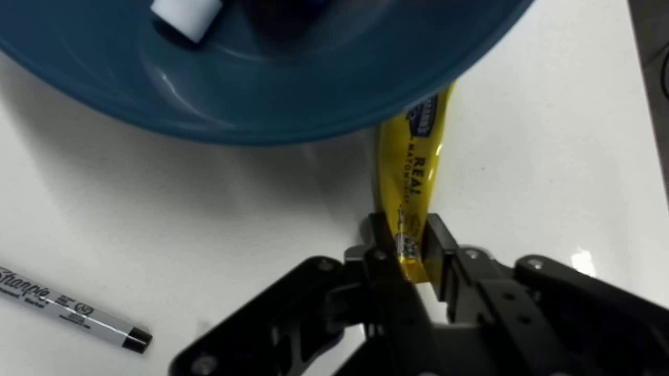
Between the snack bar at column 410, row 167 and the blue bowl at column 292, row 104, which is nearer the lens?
The blue bowl.
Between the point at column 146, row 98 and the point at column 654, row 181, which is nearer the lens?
The point at column 146, row 98.
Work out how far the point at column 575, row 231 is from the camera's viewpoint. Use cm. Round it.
17cm.
